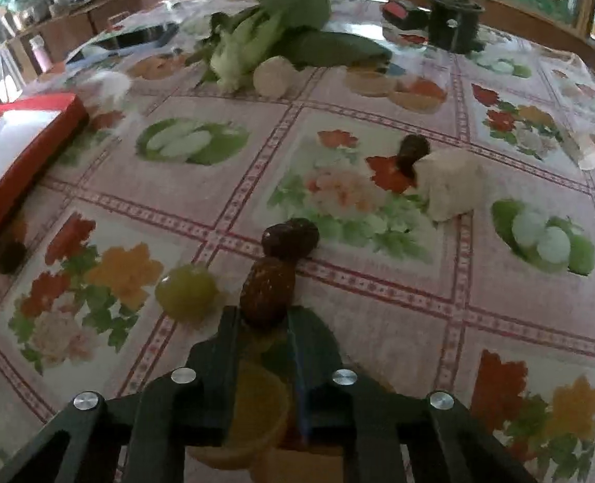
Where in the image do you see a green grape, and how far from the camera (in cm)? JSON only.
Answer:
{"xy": [188, 290], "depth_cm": 12.1}

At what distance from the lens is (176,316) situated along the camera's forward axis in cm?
12.4

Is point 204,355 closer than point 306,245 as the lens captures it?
Yes

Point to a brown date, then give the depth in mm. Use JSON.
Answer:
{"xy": [268, 290], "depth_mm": 122}

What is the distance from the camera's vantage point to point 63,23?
2.948ft

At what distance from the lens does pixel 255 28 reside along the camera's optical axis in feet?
0.758

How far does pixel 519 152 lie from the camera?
0.615 ft

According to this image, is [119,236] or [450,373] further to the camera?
[119,236]

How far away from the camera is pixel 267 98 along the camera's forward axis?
8.68 inches

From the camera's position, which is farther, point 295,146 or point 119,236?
point 295,146

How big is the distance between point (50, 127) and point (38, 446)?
0.782 feet

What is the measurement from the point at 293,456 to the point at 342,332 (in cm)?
5.4

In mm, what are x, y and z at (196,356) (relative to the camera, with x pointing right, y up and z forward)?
(-30, -35, 89)

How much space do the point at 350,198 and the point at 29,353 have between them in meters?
0.193

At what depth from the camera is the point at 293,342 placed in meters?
0.098

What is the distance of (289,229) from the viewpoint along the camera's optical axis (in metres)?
0.139

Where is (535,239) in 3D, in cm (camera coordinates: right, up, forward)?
(13.9, 0.0, 14.8)

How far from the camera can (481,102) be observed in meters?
0.221

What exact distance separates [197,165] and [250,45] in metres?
0.115

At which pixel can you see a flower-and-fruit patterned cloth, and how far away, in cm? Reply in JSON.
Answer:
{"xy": [366, 312], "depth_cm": 13.2}
